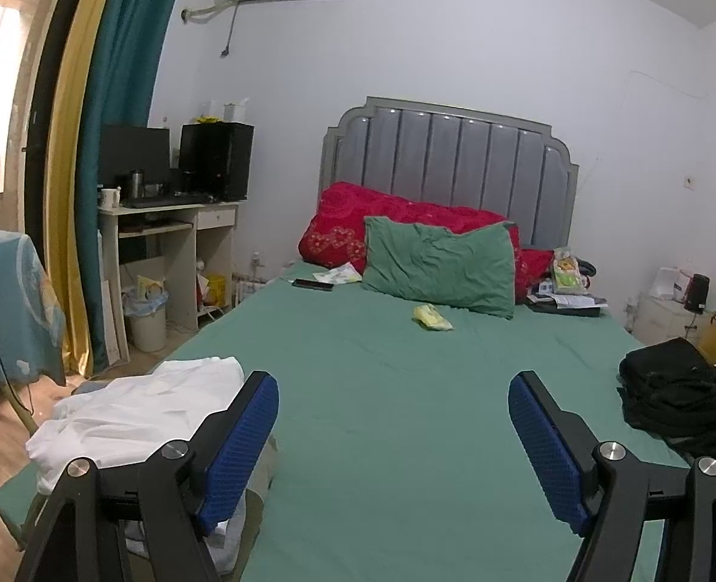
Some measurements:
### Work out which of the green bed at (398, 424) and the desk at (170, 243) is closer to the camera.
The green bed

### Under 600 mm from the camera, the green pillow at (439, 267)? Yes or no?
No

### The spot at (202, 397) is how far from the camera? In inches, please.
14.3 in

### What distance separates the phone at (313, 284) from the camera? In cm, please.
144.4 cm

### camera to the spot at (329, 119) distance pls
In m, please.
1.917 m

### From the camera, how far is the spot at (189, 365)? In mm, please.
421 mm

